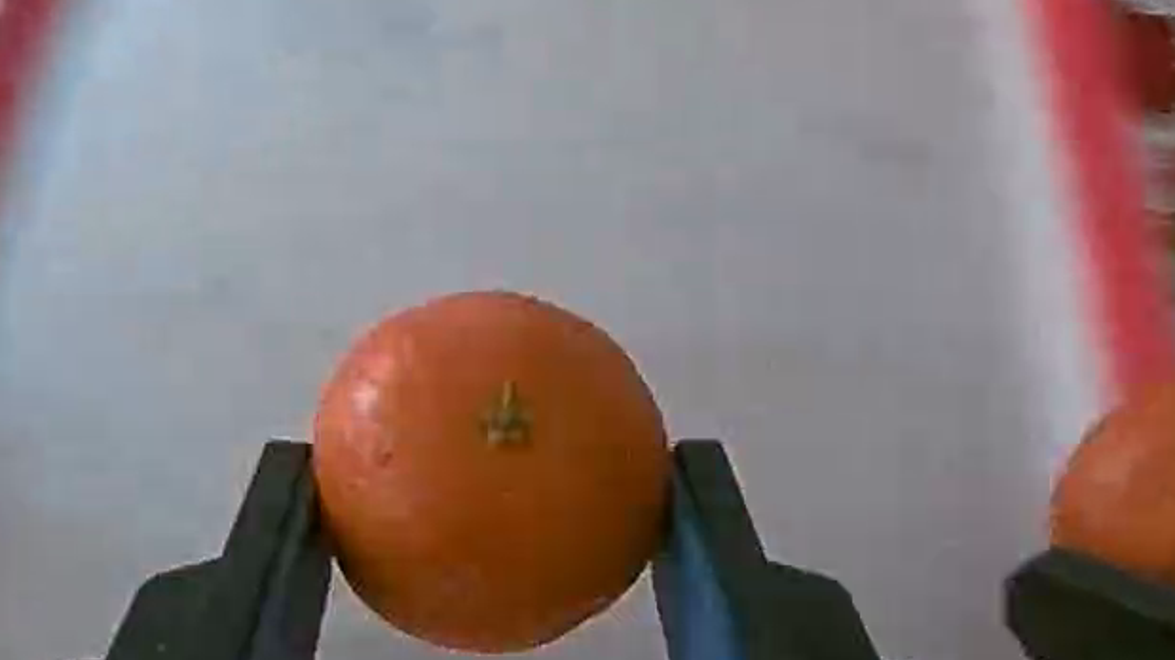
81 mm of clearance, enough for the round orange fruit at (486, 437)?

Yes

